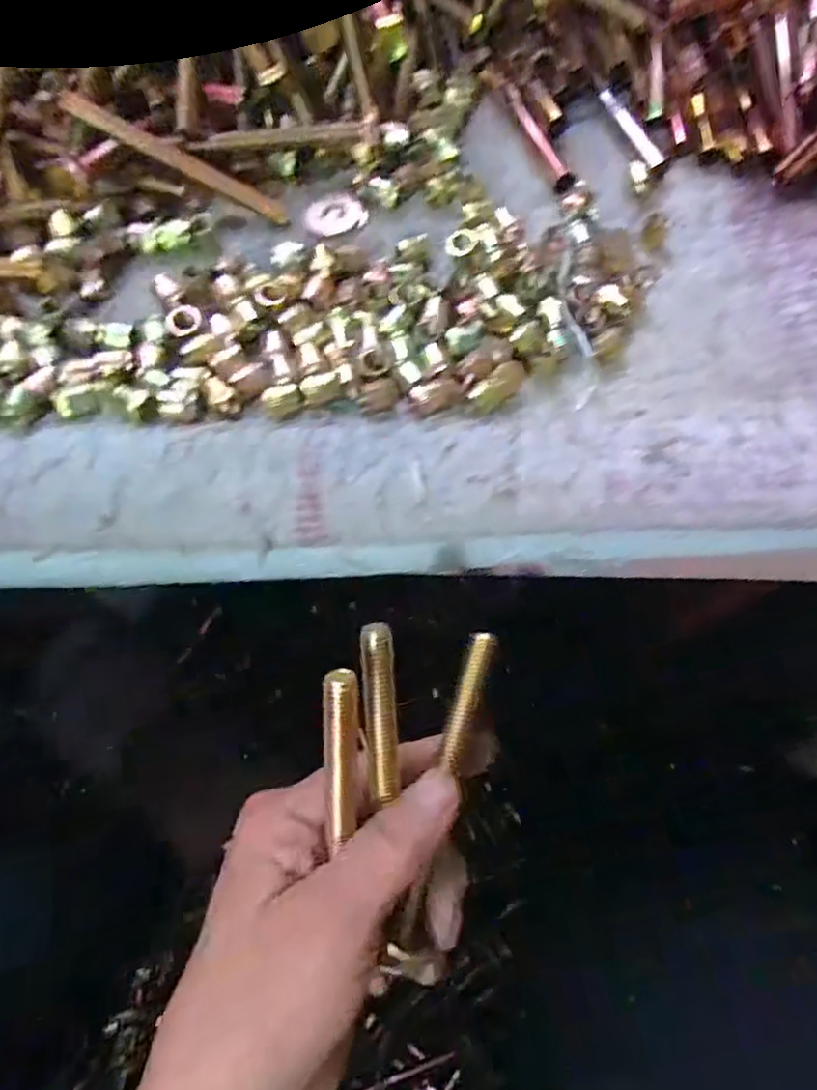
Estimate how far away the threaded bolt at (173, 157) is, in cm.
28.7
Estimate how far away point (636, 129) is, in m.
0.32
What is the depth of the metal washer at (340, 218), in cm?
30.3
